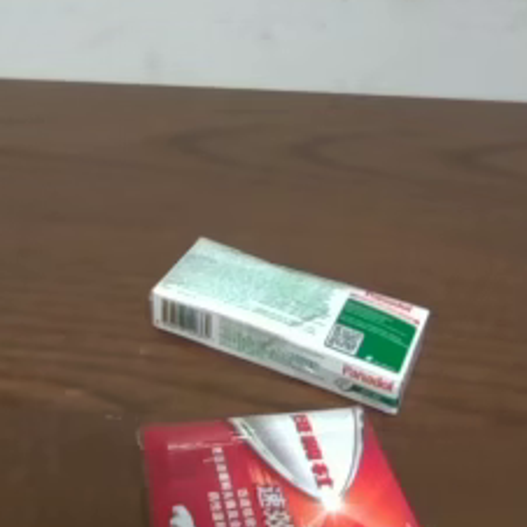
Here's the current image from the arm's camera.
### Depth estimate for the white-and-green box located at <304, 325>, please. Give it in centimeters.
roughly 33.1 cm

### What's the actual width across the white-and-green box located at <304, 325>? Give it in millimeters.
roughly 46 mm

